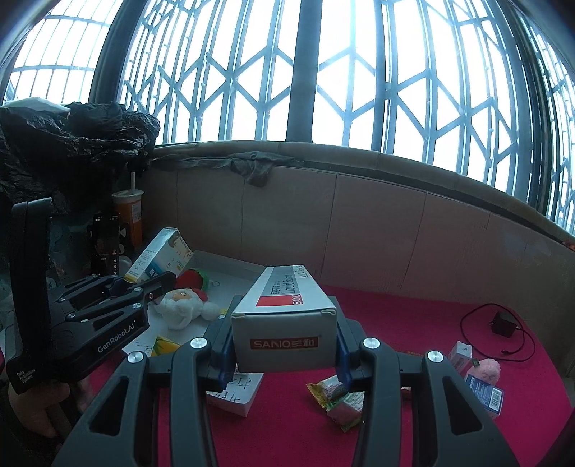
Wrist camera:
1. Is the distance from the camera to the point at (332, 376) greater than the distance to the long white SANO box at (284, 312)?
Yes.
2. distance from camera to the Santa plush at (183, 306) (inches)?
Approximately 11.4 inches.
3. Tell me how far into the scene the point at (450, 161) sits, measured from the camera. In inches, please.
Approximately 20.9 inches.
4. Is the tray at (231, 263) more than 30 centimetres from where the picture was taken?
Yes.
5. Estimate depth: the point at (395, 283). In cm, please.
Approximately 47.2 centimetres.
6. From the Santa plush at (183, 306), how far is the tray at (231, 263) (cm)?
Approximately 20.8 centimetres.
